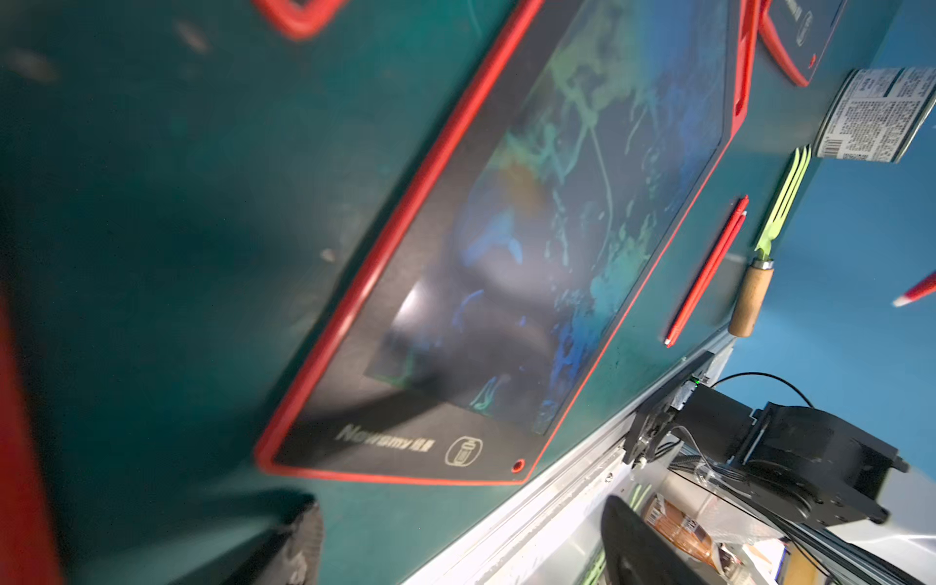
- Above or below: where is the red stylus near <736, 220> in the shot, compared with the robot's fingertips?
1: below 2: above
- 2
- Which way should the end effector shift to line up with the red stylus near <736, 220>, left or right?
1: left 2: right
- 2
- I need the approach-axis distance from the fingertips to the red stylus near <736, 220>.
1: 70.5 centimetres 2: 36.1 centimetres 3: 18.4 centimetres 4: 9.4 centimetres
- 3
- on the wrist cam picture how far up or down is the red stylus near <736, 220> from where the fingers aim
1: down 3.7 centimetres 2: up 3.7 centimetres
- 2
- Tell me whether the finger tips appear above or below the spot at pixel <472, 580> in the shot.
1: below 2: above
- 2
